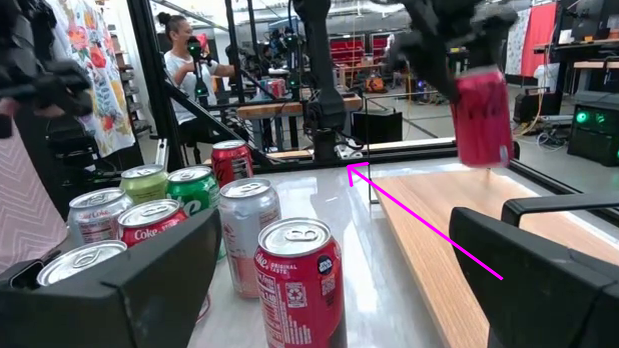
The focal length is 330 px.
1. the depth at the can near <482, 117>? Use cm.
40.4cm
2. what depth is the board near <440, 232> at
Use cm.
36.9cm
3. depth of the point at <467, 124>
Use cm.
41.9cm
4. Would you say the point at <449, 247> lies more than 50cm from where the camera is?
no
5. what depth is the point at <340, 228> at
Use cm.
49.3cm
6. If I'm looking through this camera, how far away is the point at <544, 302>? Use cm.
7.1cm
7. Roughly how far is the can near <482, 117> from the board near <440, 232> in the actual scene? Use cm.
15.7cm
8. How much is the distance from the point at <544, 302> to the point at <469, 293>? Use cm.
22.5cm
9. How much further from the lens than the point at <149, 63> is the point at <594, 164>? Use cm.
197.4cm
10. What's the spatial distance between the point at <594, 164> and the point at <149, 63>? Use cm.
339.8cm
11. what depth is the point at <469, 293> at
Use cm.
26.8cm
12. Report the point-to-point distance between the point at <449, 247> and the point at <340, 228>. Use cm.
18.5cm
